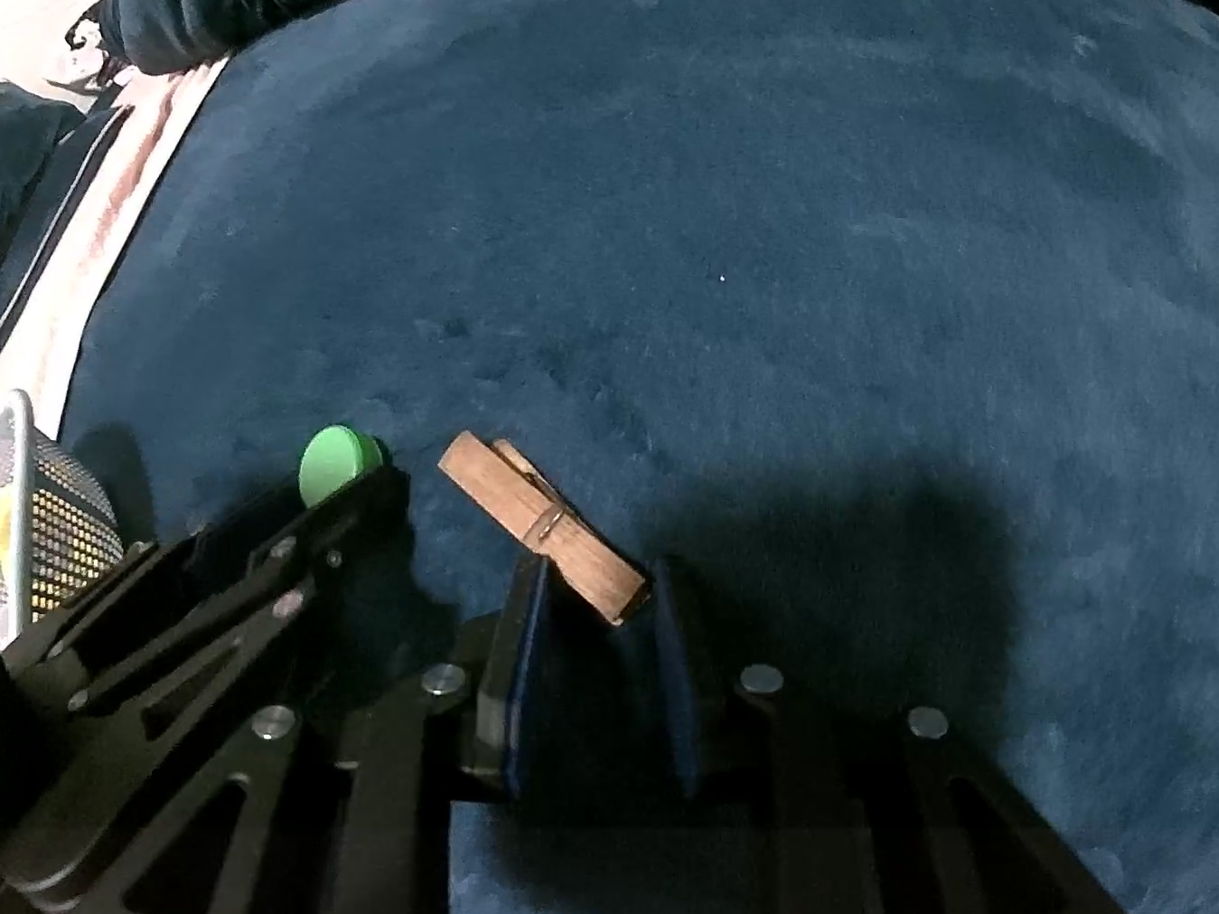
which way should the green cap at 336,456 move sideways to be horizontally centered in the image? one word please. right
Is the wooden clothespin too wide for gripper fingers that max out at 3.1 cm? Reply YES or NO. NO
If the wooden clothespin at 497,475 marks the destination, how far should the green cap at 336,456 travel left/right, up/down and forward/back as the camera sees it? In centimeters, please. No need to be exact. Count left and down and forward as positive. [-5, +0, -1]
